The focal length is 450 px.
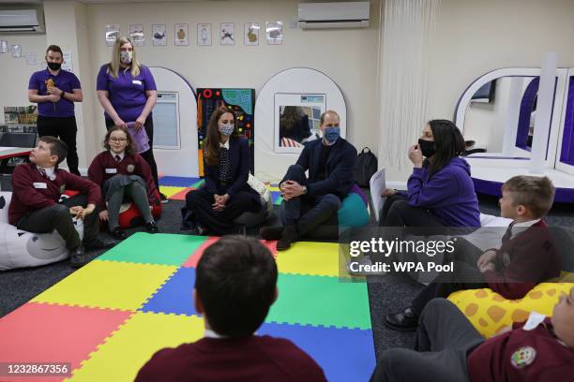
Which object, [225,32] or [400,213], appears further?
[225,32]

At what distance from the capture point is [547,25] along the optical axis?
17.2 feet

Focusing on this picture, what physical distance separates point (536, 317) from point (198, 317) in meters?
1.73

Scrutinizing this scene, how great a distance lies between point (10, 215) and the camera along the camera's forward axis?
3.20 meters

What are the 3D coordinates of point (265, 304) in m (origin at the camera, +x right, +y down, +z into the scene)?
(-0.05, 0.26, 1.02)

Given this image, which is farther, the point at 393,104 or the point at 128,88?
the point at 393,104

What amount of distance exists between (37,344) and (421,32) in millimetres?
4825

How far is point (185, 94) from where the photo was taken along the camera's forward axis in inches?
240

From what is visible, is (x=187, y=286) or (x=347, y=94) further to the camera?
(x=347, y=94)

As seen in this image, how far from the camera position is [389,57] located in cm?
530

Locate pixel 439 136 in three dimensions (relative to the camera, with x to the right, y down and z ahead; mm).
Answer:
(985, -354, 2900)

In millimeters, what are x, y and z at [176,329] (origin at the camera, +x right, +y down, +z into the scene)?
(-584, 734, 2381)

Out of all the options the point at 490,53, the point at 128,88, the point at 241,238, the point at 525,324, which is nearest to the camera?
the point at 241,238

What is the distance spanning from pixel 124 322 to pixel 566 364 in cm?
208

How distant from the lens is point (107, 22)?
6.12 metres

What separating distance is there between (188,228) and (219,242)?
9.88 feet

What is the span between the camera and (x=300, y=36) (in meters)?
5.79

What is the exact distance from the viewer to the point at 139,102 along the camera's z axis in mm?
4559

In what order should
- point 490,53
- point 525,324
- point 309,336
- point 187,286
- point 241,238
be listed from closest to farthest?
point 241,238 → point 525,324 → point 309,336 → point 187,286 → point 490,53

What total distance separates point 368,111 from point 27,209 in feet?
13.5

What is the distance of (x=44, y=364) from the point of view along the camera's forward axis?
208 centimetres

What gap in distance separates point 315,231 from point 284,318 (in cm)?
132

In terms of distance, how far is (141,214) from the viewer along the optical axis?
4.10m
